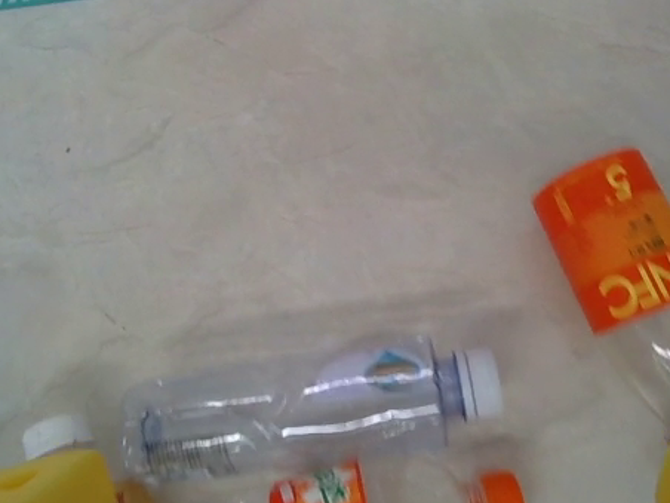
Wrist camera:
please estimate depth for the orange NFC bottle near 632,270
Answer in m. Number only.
0.254
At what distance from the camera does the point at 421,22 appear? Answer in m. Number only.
0.392
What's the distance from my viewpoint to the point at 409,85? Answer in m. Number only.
0.376
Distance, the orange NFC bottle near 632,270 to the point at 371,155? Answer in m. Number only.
0.170
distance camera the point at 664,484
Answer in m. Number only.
0.088
